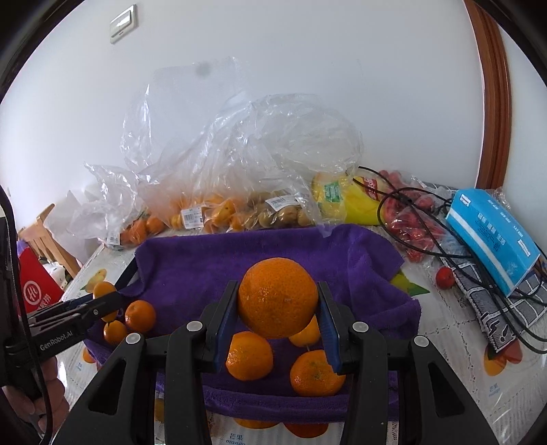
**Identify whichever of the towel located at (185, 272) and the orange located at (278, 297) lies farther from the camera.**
the towel

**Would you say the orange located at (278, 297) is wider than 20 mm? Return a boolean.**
true

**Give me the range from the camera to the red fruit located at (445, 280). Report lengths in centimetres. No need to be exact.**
18 cm

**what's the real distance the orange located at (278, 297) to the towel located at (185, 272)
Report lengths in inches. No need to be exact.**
9 in

